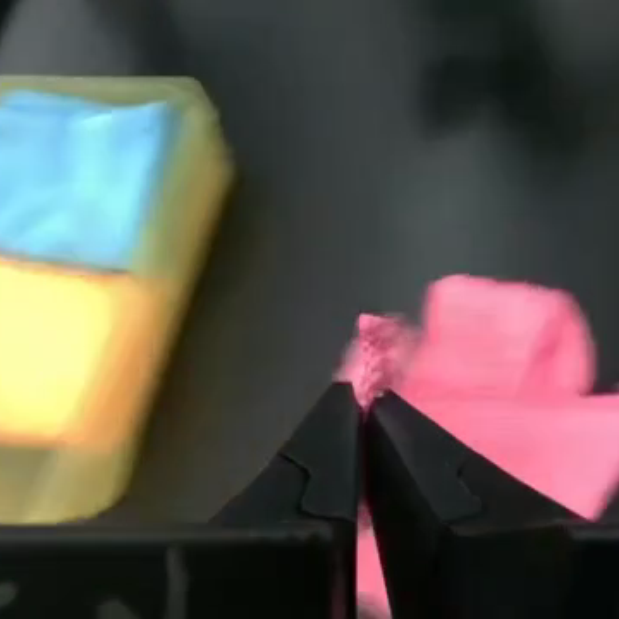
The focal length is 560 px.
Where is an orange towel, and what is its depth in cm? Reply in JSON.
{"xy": [35, 320], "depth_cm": 32.3}
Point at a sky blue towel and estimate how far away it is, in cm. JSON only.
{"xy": [50, 198], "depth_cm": 33.6}
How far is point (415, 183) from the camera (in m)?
0.323
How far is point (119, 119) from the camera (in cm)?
31.8
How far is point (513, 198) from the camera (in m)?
0.302
